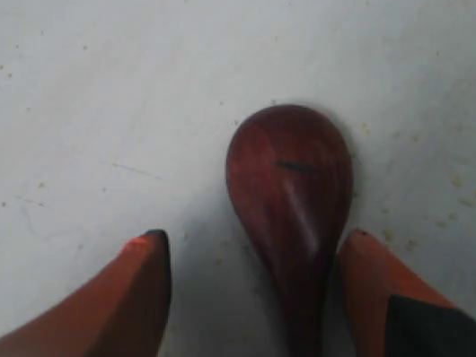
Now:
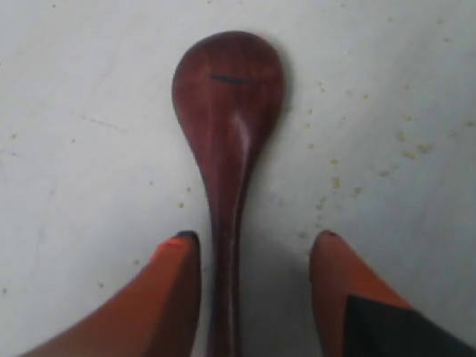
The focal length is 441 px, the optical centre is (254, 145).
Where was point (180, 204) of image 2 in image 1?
[217, 262]
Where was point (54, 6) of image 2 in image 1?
[83, 47]
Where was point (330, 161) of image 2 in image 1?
[381, 210]
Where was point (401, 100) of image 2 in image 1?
[454, 142]
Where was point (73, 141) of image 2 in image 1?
[103, 189]
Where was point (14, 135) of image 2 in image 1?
[42, 184]
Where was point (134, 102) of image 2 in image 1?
[167, 147]
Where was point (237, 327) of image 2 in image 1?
out of view
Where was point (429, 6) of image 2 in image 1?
out of view
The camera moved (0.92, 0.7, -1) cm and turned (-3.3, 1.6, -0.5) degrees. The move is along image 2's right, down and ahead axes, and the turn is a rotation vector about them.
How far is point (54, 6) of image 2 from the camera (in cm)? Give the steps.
Match in image 1: (83, 47)
Lens distortion: small
Corrected for the turn = (83, 47) rotated by (3.3, -1.6, 0.5) degrees = (67, 17)
Parallax in x = 67 - 54 = 13 px
Pixels from centre = 67 - 254 = -187 px
Depth = (focal length · move right - pixels from centre · move ahead) / parallax = (441 · 0.92 - (-187) · (-1)) / 13 = (405.72 - 187) / 13 = 218.72 / 13 = 16.8 cm
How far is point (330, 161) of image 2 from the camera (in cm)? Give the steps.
Match in image 1: (381, 210)
Lens distortion: small
Corrected for the turn = (381, 210) rotated by (3.3, -1.6, 0.5) degrees = (366, 185)
Parallax in x = 366 - 330 = 36 px
Pixels from centre = 366 - 254 = 112 px
Depth = (focal length · move right - pixels from centre · move ahead) / parallax = (441 · 0.92 - 112 · (-1)) / 36 = (405.72 - (-112)) / 36 = 517.72 / 36 = 14.4 cm
